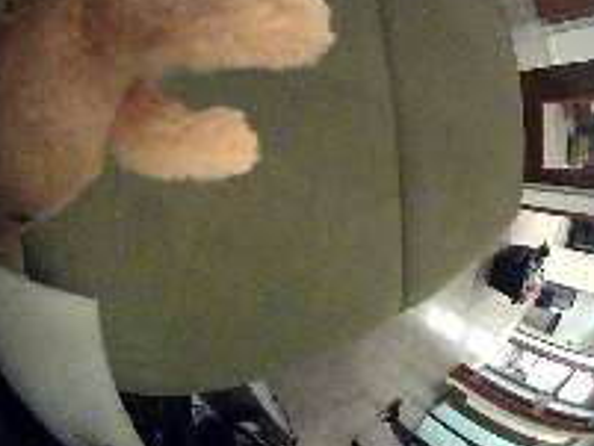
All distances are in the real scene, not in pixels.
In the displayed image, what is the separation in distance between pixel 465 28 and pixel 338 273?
20.12 inches

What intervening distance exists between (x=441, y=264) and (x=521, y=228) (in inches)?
79.59

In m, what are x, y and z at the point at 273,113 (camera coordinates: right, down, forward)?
(-0.026, -0.106, 0.203)

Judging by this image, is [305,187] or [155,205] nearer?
[155,205]

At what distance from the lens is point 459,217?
14.35 inches

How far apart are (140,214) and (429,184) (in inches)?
14.88

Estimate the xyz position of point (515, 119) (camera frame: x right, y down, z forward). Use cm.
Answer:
(59.8, -23.1, 37.6)

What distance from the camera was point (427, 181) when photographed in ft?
0.991

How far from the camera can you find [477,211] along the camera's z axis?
0.387m

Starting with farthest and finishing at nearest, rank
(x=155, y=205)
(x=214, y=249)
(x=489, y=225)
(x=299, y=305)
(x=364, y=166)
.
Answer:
1. (x=489, y=225)
2. (x=299, y=305)
3. (x=364, y=166)
4. (x=214, y=249)
5. (x=155, y=205)

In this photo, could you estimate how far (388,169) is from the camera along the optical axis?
0.270 metres

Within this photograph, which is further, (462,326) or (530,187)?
(462,326)

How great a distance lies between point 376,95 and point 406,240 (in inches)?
8.68

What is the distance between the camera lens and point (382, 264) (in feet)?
1.052

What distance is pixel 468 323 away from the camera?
5.305 ft

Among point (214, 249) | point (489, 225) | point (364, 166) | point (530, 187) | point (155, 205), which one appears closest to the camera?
point (155, 205)

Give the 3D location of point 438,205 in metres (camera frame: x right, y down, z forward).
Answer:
(0.234, -0.016, 0.328)

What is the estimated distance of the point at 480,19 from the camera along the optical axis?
239 mm

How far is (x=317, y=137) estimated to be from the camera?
0.741 feet

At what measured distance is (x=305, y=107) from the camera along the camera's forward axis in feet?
0.691

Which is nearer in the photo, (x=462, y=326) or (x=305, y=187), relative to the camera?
(x=305, y=187)

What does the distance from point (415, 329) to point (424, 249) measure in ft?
4.014

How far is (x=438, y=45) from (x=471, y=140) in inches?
7.54
